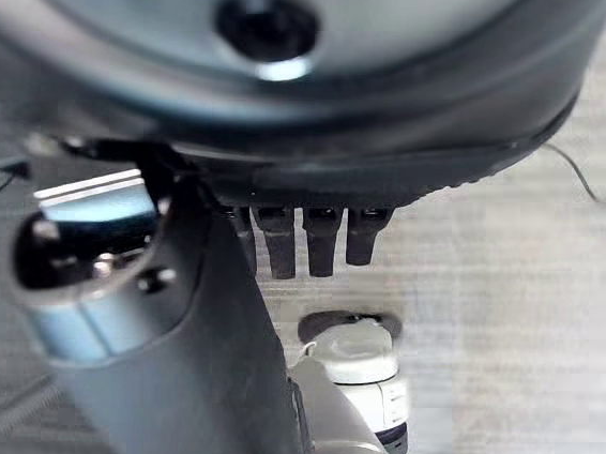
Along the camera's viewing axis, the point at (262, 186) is 7.7cm out.
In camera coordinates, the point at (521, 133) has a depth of 6.4cm.
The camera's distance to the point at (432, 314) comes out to 57.9cm.
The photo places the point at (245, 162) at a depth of 6.2cm.
